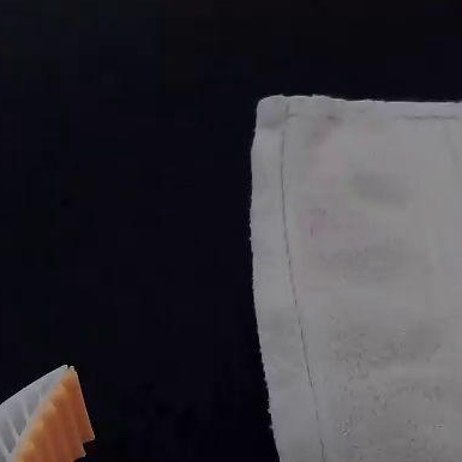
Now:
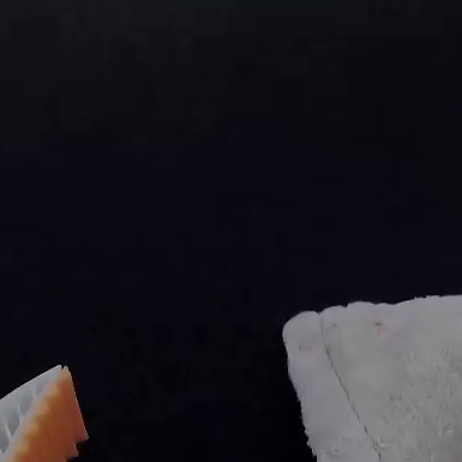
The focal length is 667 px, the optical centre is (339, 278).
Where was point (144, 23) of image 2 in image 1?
[62, 30]
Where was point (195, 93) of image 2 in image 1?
[112, 136]
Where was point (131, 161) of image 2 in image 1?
[42, 239]
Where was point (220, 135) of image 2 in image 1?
[139, 200]
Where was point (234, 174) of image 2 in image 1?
[154, 260]
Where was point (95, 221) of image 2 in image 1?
[9, 324]
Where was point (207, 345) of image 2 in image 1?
out of view
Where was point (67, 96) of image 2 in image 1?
out of view
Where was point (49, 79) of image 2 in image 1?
out of view
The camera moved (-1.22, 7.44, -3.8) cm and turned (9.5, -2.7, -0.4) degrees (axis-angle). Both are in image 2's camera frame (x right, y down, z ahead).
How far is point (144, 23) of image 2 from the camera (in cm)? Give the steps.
Same point in image 1: (62, 30)
Lens distortion: too large to triangulate
Depth by eye ≈ 35.7 cm
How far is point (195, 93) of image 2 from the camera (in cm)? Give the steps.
Same point in image 1: (112, 136)
Lens distortion: too large to triangulate
Depth by eye ≈ 30.7 cm
